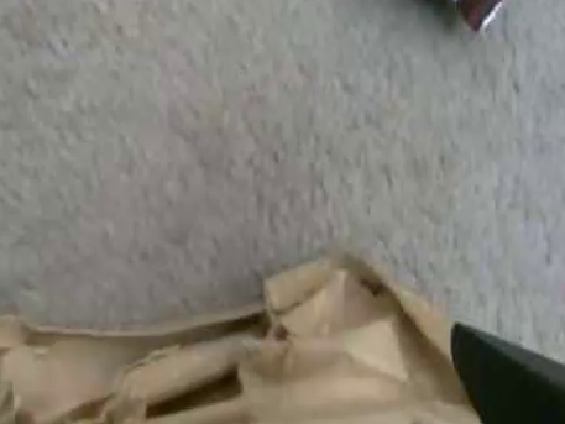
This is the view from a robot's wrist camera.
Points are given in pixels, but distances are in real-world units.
Question: Length of the straight line joining the point at 522,273 and the point at 77,17? Answer in a sentence.
Answer: The real-world distance between the point at 522,273 and the point at 77,17 is approximately 0.161 metres.

Question: How far does the point at 77,17 lie from the point of view of this shot? Answer in a sentence.
Answer: The depth of the point at 77,17 is 0.187 metres.

Question: Using depth, how far is the point at 166,1 from the point at 339,302? Answer in a sentence.
Answer: The point at 166,1 and the point at 339,302 are 0.090 metres apart.

